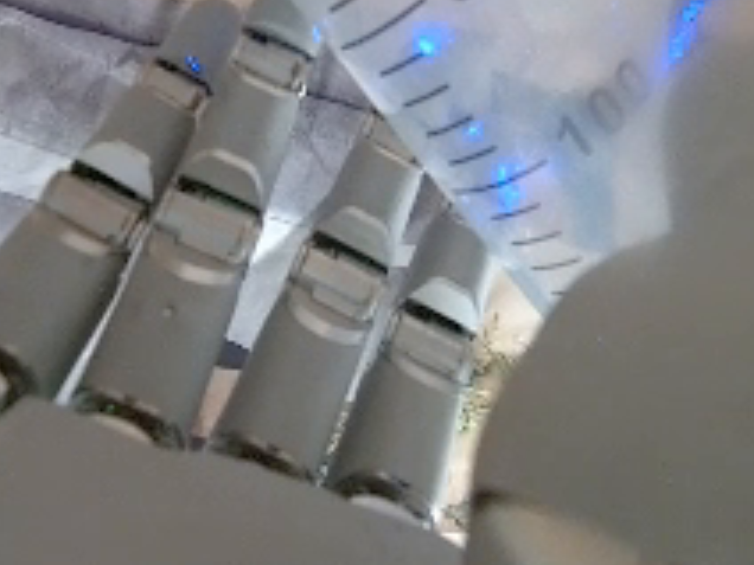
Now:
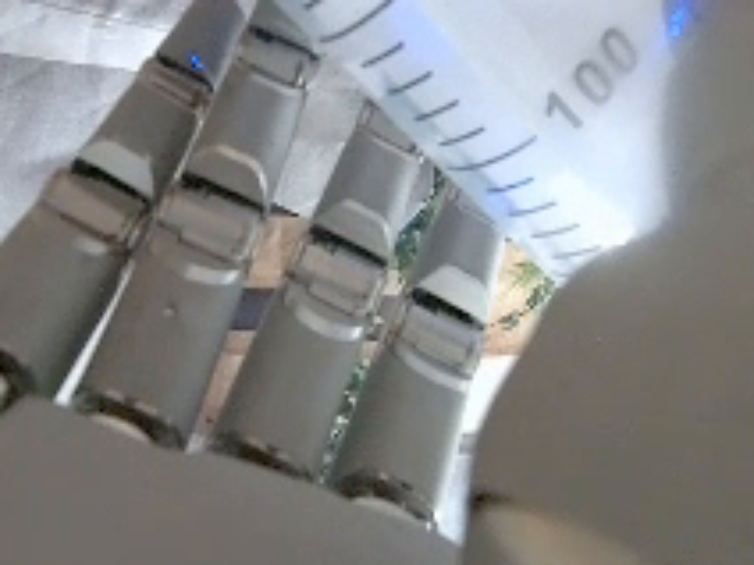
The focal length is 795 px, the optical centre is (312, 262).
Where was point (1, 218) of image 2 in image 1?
hidden
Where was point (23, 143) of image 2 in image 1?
hidden
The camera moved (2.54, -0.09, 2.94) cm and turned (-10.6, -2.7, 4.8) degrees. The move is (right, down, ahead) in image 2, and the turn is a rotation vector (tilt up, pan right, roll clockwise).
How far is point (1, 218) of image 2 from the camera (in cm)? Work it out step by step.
Same point in image 1: hidden, so can't triangulate
Depth ≈ 52.6 cm
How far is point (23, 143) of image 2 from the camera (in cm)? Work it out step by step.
Same point in image 1: hidden, so can't triangulate
Depth ≈ 51.8 cm
